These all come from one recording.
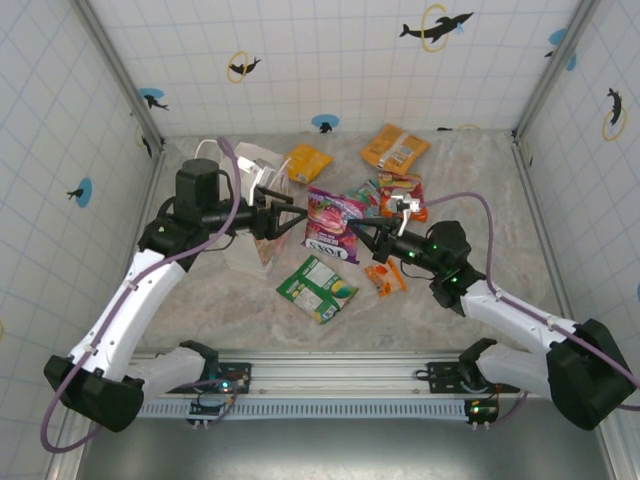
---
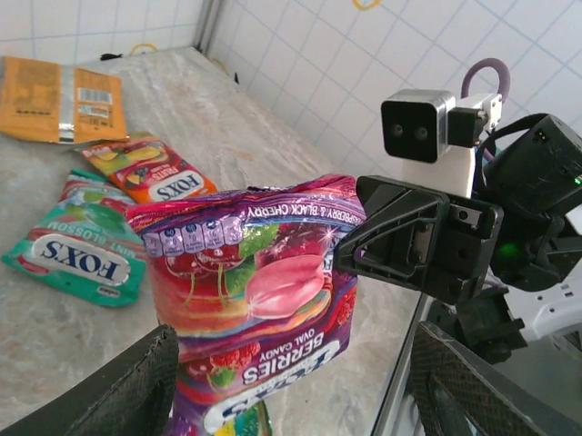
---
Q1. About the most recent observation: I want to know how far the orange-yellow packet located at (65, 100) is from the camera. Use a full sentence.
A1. The distance from the camera to the orange-yellow packet located at (65, 100) is 50 cm.

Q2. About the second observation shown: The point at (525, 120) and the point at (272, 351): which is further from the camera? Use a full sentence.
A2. Given the point at (525, 120) and the point at (272, 351), the farther one from the lens is the point at (525, 120).

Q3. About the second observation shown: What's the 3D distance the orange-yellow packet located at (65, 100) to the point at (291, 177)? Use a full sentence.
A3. The direct distance between the orange-yellow packet located at (65, 100) and the point at (291, 177) works out to 38 cm.

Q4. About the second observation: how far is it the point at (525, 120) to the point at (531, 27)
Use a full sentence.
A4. In the real scene, the point at (525, 120) and the point at (531, 27) are separated by 41 cm, point to point.

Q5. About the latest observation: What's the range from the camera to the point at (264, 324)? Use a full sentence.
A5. The estimated depth of the point at (264, 324) from the camera is 17 cm.

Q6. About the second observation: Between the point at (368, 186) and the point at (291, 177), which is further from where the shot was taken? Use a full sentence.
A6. In terms of distance to the camera, between the point at (291, 177) and the point at (368, 186) the larger belongs to the point at (291, 177).

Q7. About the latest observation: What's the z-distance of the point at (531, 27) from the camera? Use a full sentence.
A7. The camera is separated from the point at (531, 27) by 56 cm.

